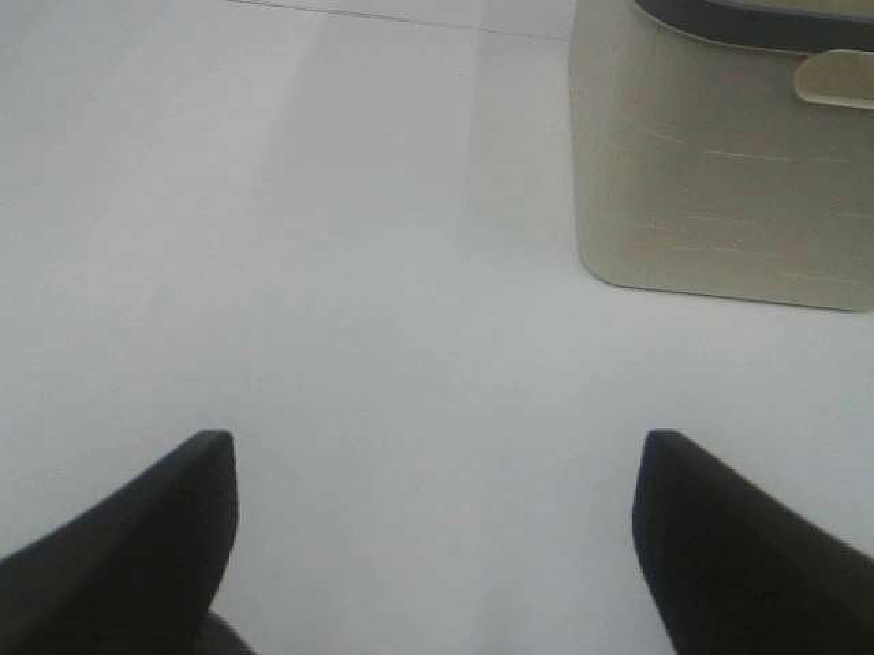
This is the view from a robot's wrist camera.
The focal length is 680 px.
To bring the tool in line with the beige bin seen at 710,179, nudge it right.
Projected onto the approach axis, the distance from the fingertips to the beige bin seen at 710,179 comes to 11.2 inches.
